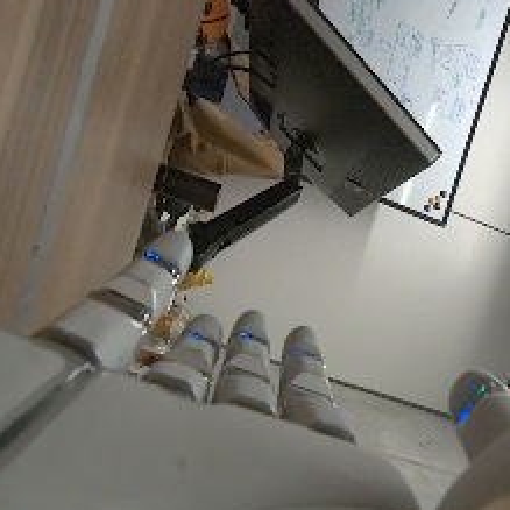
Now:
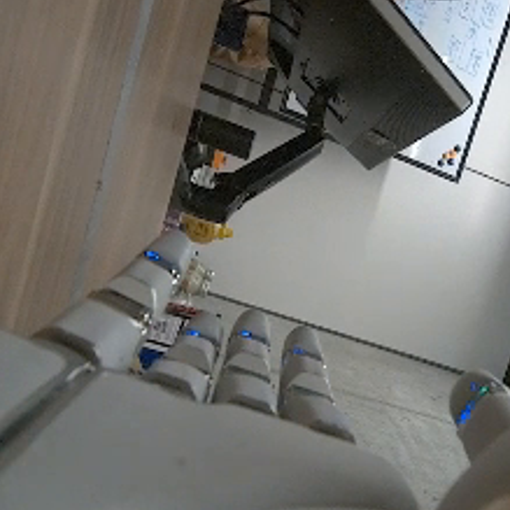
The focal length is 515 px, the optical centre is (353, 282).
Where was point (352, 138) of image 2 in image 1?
[332, 186]
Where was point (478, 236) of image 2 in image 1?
[468, 279]
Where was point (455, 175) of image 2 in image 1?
[442, 220]
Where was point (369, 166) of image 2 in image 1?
[351, 212]
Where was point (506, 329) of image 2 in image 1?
[497, 372]
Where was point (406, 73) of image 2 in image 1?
[376, 124]
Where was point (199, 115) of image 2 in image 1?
[165, 171]
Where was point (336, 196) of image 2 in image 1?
[319, 242]
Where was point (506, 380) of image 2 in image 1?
hidden
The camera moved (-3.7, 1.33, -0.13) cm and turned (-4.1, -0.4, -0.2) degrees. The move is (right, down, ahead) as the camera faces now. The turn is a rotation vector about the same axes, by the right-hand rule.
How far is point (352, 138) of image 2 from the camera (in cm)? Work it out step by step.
In image 1: (332, 186)
Lens distortion: small, but non-square pixels can throw off triangulation
Depth by eye: about 107.4 cm
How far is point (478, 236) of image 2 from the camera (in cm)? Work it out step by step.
In image 1: (468, 279)
Lens distortion: small
With the camera's turn undone = (468, 279) rotated by (4.1, 0.4, 0.2) degrees = (472, 242)
Parallax in x = 472 - 478 = -6 px, too small to triangulate
Depth by eye: about 252.5 cm
